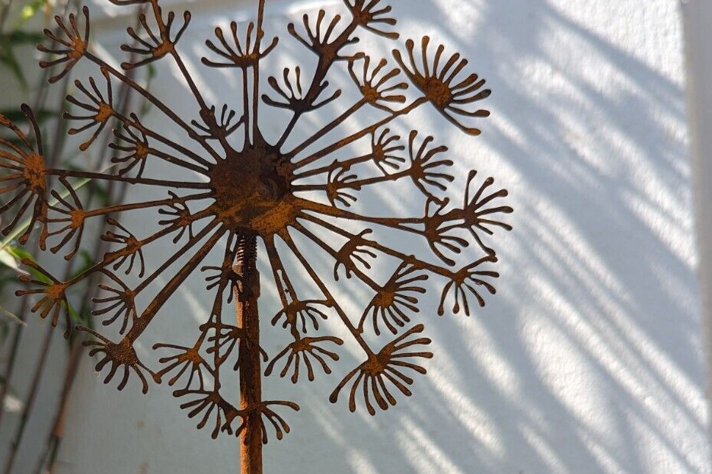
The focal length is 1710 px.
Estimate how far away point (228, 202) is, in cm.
70.2
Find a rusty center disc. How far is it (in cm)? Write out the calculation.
Position in the image: (253, 190)
Endpoints: (239, 148), (269, 236)
Size in pixels = √((269 − 239)² + (236 − 148)²) = 93 px
True size ≈ 3.8 cm
Distance = focal length × true size / size in pixels = 1710 × 3.8 / 93 = 69.9 cm
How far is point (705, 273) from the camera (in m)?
0.904
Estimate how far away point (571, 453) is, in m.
0.924
